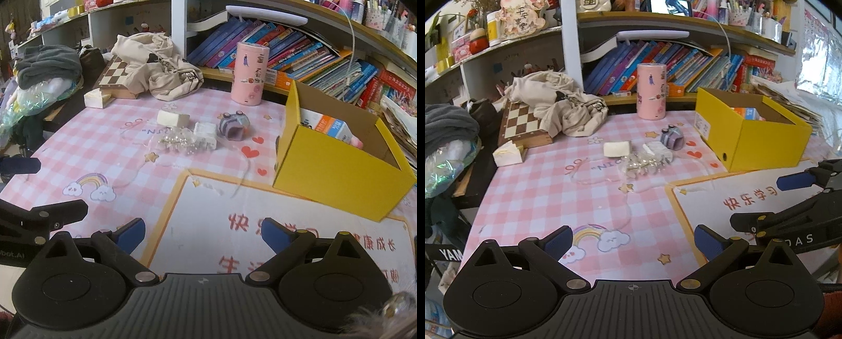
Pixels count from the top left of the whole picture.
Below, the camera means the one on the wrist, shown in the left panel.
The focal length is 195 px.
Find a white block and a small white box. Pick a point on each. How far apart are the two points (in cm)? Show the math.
White block: at (172, 118), depth: about 36.2 cm
Small white box: at (206, 132), depth: about 34.6 cm
Offset in the image plane: about 7.2 cm
Depth offset = 36.2 - 34.6 = 1.6 cm
Total distance = sqrt(offset in the image plane^2 + depth offset^2) = sqrt(7.2^2 + 1.6^2) = 7.4 cm
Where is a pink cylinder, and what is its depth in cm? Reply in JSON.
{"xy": [250, 77], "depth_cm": 43.2}
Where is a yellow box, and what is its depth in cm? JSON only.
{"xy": [339, 162], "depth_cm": 21.5}
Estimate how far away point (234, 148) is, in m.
0.360
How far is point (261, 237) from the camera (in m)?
0.238
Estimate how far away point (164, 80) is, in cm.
47.2
